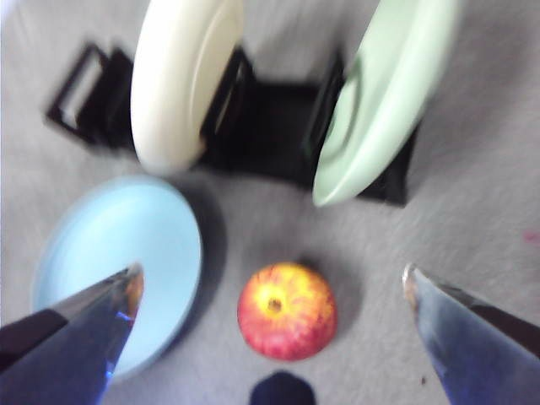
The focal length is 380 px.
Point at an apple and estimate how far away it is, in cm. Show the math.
Location: (288, 312)
Edge pixels: (238, 312), (336, 312)
Span in pixels = 336 - 238 = 98 px
Physical span ≈ 7.1 cm
Distance = focal length * physical span / span in pixels = 380 * 7.1 / 98 = 27.5 cm
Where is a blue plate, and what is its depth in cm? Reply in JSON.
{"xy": [133, 219], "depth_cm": 42.3}
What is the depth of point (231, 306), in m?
0.349
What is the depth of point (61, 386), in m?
0.088
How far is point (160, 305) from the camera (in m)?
0.371
